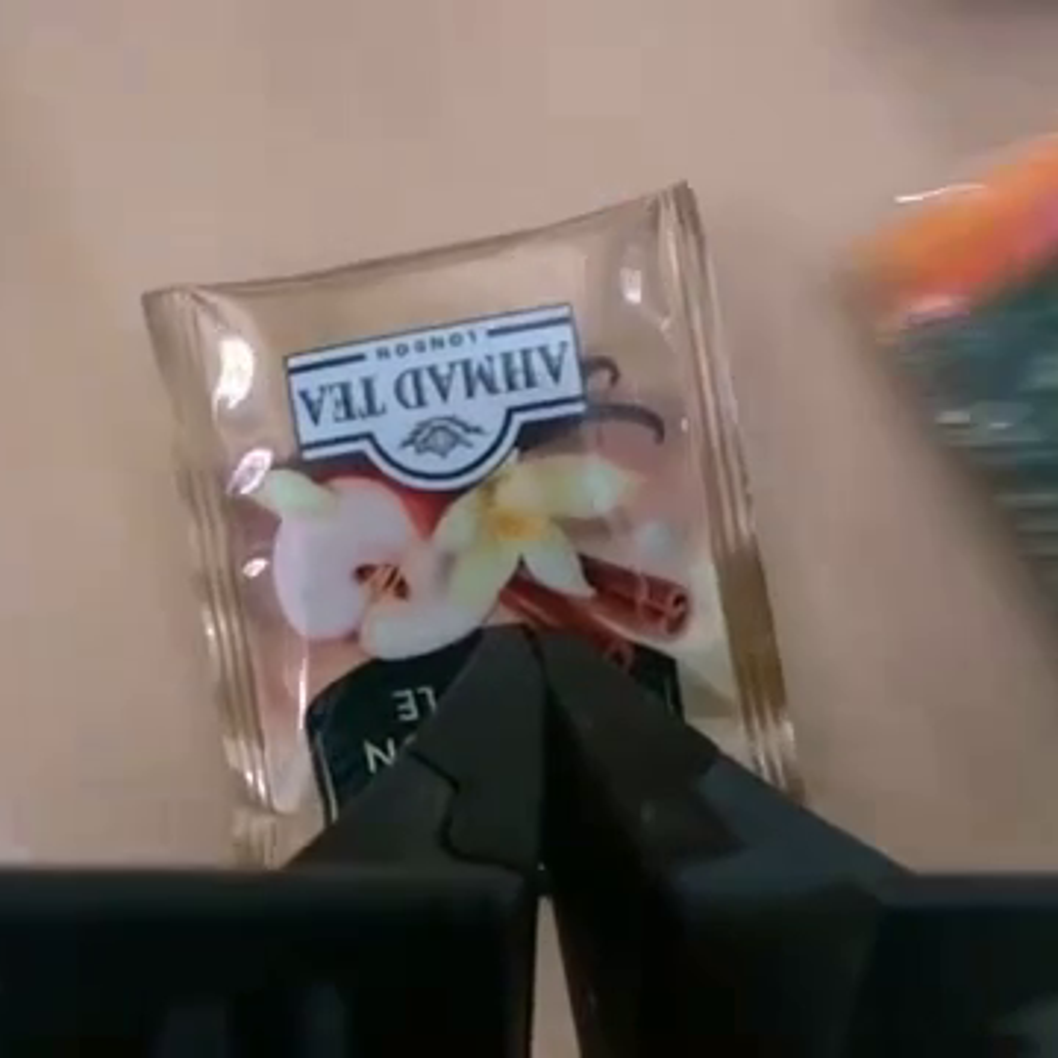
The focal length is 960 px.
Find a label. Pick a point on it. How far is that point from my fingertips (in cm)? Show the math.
Where the fingertips would meet: at (542, 689), depth ~ 10.9 cm
Label: at (415, 398), depth ~ 10.7 cm
Forward = object depth - fingertip depth = 10.7 - 10.9 = -0.2 cm
Right of the fingertips ~ -1.4 cm
Down from the fingertips ~ -3.3 cm
Distance = sqrt(forward**2 + right**2 + down**2) = sqrt((-0.2)**2 + (-1.4)**2 + (-3.3)**2) = 3.6 cm
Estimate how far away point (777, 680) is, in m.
0.103
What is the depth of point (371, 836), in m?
0.060
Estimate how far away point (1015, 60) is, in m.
0.105
